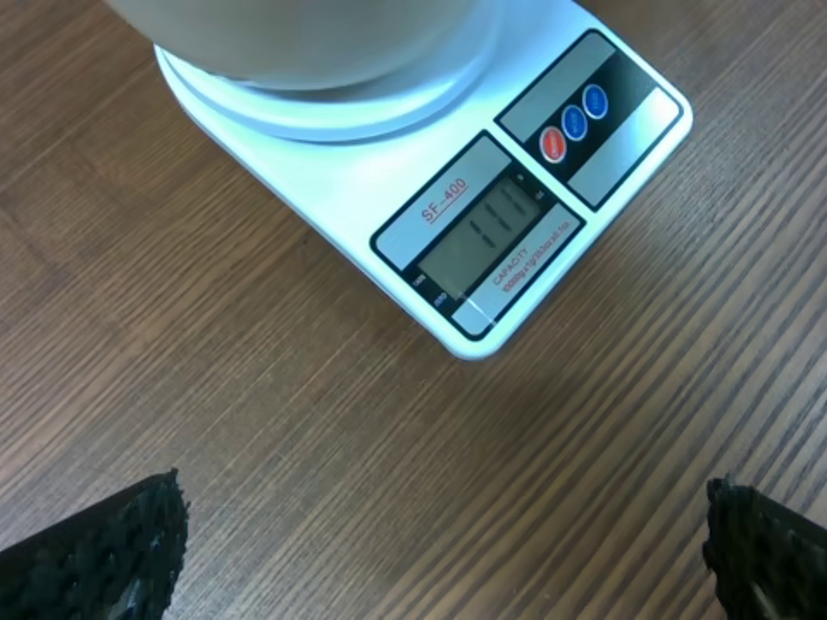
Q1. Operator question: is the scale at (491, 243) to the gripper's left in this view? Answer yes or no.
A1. no

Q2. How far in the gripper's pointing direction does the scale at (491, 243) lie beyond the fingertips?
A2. 13 centimetres

